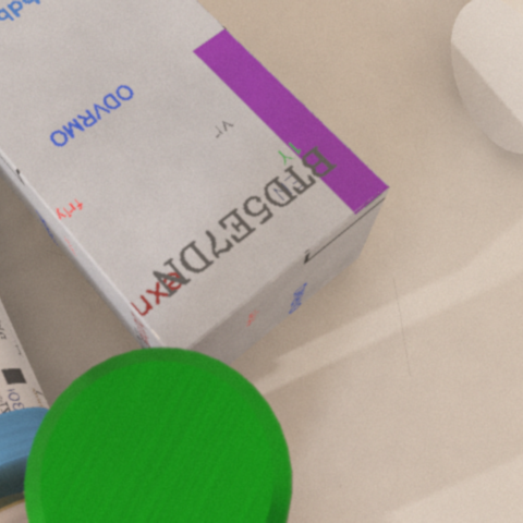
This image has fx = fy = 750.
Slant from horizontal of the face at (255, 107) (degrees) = 0
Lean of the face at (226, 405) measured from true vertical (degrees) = 90
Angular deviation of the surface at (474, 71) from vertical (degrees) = 0
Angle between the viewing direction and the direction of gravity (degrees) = 21
